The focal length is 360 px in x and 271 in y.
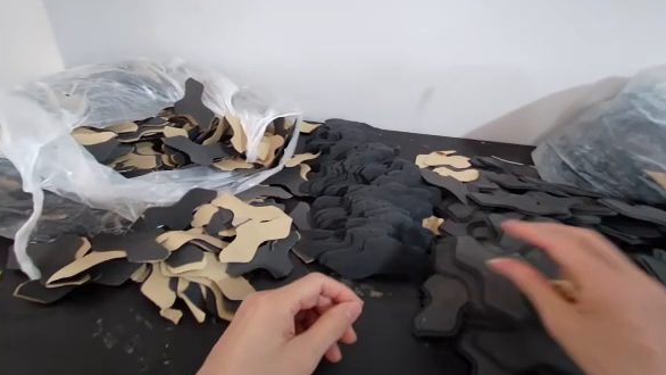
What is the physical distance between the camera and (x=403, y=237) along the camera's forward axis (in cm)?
41.5

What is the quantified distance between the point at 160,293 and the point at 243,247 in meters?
0.085

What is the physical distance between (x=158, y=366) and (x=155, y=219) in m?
0.158

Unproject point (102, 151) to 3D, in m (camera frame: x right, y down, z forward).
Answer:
(-0.239, -0.049, 0.355)

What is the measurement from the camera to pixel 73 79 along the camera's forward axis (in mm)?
373

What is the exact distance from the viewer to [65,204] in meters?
0.353

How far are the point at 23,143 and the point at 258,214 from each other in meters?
0.248

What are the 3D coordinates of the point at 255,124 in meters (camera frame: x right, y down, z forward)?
(-0.100, -0.107, 0.447)

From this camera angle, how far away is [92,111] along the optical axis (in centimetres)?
34.3

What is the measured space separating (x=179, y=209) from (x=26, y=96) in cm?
22.9

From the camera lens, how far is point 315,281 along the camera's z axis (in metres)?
0.301

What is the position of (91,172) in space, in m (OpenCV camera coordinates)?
(-0.223, -0.017, 0.320)

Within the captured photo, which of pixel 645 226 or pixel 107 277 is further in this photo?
pixel 645 226

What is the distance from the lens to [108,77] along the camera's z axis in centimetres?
40.3

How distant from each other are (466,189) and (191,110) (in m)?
0.403

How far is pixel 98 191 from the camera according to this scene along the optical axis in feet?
1.081

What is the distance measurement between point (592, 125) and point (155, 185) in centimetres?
59.0

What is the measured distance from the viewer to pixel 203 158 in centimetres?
44.1

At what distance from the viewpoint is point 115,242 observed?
0.363 metres
